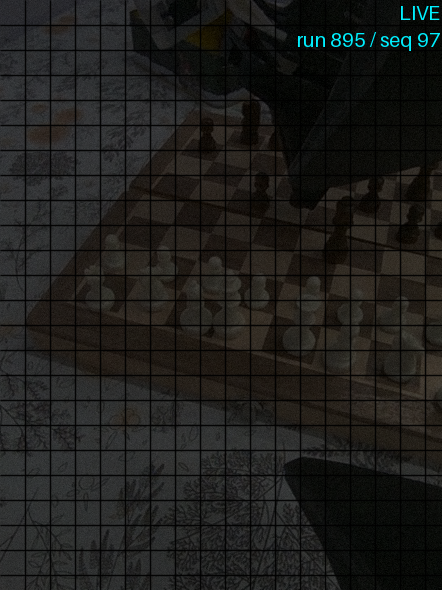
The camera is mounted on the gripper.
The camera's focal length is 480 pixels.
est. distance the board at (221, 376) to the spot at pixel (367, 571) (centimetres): 18.8
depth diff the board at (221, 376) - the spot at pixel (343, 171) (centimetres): 13.6
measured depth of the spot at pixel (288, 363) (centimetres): 27.2
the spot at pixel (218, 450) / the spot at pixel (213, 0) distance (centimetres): 23.1
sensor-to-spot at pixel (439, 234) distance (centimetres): 35.1
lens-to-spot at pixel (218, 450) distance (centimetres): 26.2
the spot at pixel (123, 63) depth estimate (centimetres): 61.3
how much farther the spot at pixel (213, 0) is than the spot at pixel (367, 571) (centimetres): 15.7
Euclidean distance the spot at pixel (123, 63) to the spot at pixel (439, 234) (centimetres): 45.7
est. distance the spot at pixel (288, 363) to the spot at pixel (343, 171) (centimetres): 15.8
